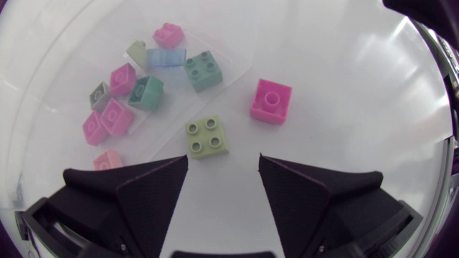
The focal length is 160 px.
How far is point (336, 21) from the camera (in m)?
0.18
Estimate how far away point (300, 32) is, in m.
0.18
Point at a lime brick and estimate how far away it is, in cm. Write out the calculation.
Location: (206, 136)
Endpoints: (200, 119), (210, 156)
Apparent size = √((210 - 200)² + (156 - 119)²) = 38 px
Physical size ≈ 3.2 cm
Distance = focal length × physical size / apparent size = 160 × 3.2 / 38 = 13.5 cm
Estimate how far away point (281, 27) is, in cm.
18.8
